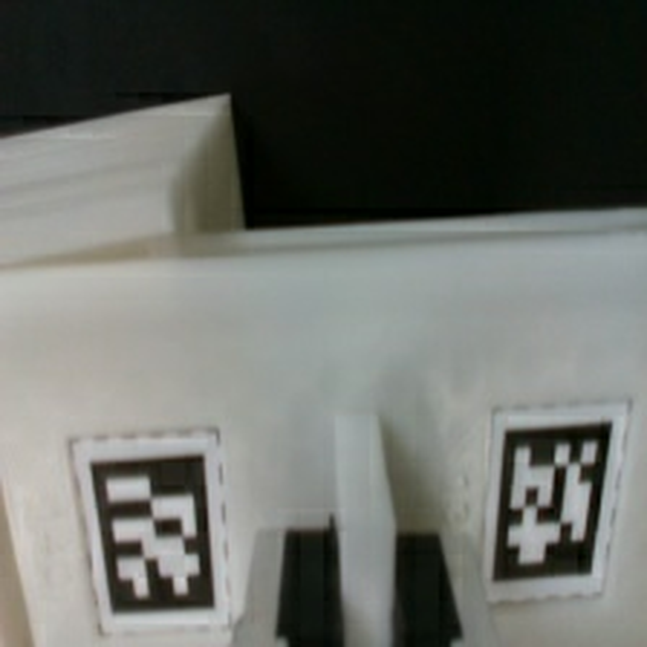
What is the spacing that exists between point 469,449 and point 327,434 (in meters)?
0.033

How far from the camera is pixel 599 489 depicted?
11.2 centimetres

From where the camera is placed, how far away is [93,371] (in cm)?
10.0

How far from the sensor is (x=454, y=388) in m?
0.104

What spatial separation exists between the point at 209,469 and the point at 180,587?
0.068 feet

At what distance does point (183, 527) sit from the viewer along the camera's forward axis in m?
0.109

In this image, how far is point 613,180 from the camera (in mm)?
132

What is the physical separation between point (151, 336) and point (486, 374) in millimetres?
74

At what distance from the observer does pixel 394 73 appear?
0.123 m

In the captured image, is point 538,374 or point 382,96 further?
point 382,96

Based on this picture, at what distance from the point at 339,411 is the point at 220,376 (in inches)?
1.06

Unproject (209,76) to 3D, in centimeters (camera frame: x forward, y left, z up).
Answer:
(12.2, 3.2, 3.6)

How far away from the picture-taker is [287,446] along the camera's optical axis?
0.106 meters

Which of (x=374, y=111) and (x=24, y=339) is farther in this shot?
(x=374, y=111)

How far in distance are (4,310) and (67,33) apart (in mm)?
46

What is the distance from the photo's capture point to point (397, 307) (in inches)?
3.91

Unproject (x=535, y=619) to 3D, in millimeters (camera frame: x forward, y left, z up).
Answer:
(119, -54, -44)

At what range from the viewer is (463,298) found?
100mm

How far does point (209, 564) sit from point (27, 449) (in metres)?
0.043

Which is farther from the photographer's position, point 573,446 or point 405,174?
point 405,174

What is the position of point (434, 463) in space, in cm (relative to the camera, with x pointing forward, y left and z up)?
(10.8, -2.5, -1.9)
